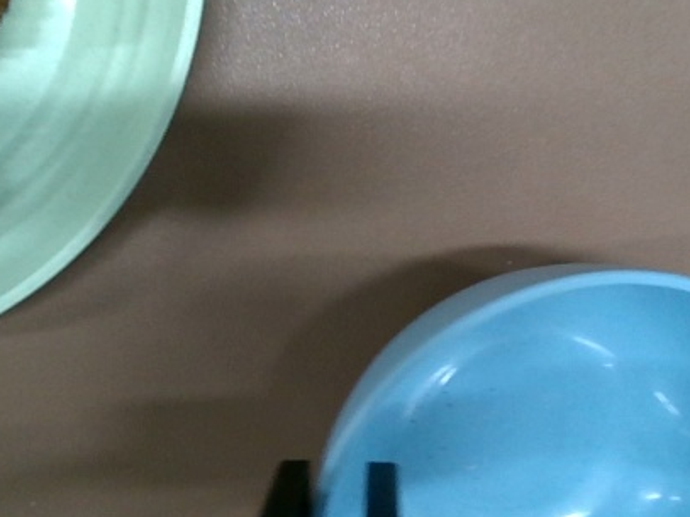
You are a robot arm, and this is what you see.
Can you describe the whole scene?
A glossy blue bowl is partly in view at the lower right, and a pale green plate is cut off at the upper left. Both rest on a plain brown surface with soft shadows across it. Two dark gripper tips show at the bottom edge, by the bowl's rim.
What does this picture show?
A blue bowl and part of a pale green plate sit on a brown surface, with dark gripper tips at the bottom edge.
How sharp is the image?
Slightly blurry and soft.
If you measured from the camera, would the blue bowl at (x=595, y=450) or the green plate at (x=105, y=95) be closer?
green plate
